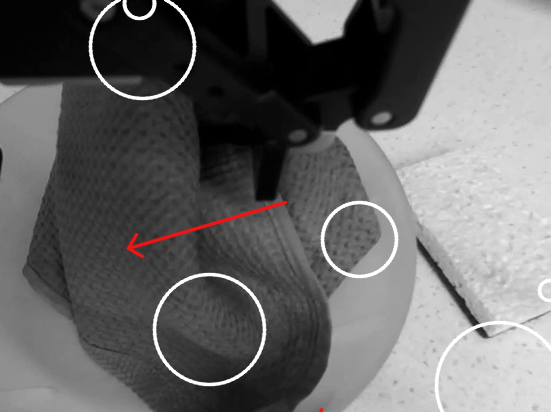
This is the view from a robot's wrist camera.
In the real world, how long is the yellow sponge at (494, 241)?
109 mm
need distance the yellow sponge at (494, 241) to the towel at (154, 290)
211 mm
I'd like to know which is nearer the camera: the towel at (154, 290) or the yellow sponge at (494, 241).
the towel
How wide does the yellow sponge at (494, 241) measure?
72 mm
